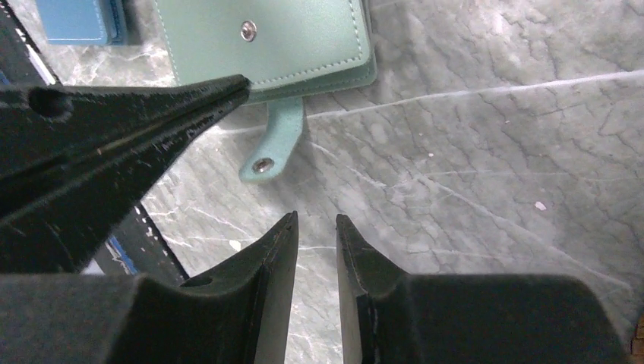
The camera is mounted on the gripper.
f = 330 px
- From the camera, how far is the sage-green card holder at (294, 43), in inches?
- 5.4 inches
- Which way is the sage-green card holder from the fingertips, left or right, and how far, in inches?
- 0.3 inches left
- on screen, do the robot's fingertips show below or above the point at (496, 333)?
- above
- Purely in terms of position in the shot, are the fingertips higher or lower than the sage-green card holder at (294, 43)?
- lower
